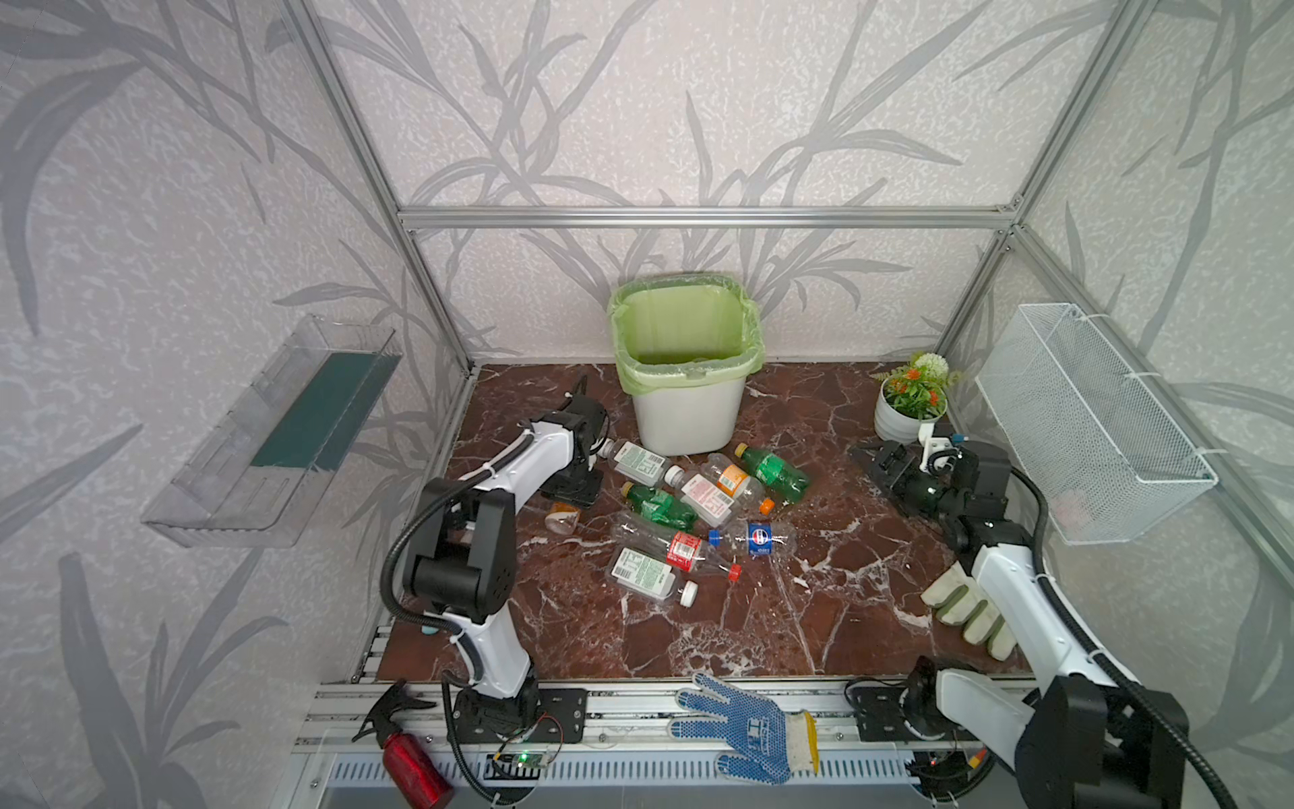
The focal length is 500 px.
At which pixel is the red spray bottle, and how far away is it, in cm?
(409, 768), 67.9 cm
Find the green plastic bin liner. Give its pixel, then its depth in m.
(667, 330), 1.044 m
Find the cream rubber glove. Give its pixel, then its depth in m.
(957, 603), 0.847 m
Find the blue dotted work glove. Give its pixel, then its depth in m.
(767, 741), 0.725 m
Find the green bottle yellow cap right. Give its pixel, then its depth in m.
(785, 482), 0.965 m
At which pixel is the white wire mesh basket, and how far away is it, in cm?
(1098, 470), 78.9 cm
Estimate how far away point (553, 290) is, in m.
1.126
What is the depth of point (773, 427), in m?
1.116
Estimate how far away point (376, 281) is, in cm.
93.5
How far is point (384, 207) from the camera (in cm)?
92.5
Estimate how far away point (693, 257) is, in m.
1.068
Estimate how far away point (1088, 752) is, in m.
0.401
